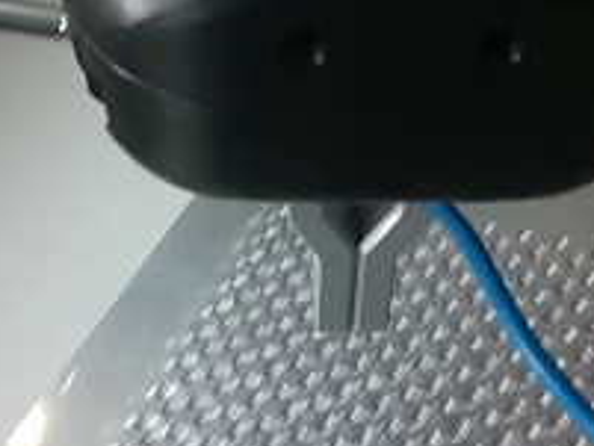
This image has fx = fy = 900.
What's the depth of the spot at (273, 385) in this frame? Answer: 17.7 inches.
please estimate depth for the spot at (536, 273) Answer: 18.5 inches.
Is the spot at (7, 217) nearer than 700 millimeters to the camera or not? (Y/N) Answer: N.
